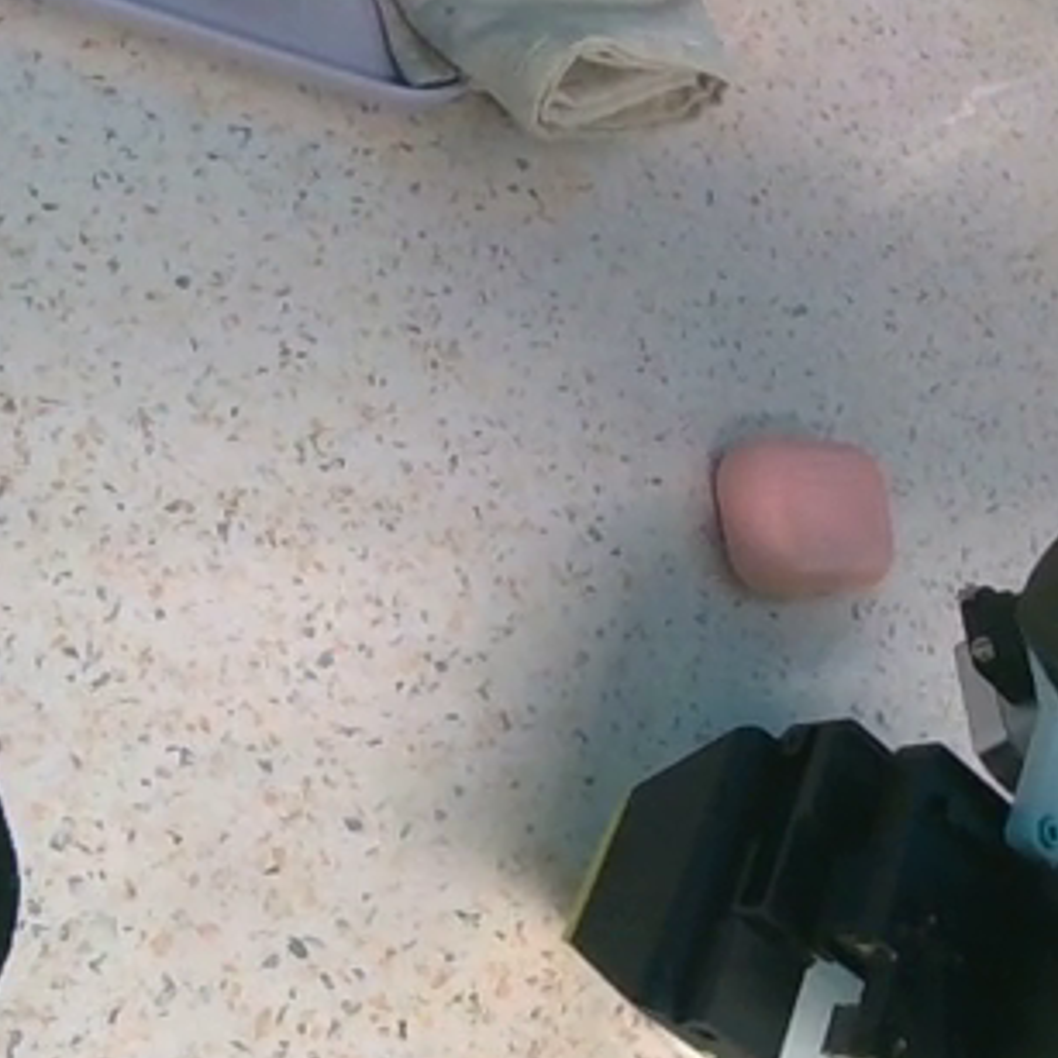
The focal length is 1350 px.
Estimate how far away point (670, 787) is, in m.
0.283
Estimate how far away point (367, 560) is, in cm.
30.8
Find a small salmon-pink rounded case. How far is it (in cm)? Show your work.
Position in the image: (801, 515)
Opposite edges: (795, 436), (813, 597)
Size in pixels = √((813 - 795)² + (597 - 436)²) = 162 px
Physical size ≈ 4.5 cm
Depth = focal length · physical size / size in pixels = 1350 · 4.5 / 162 = 37.5 cm
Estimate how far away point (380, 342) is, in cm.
32.9
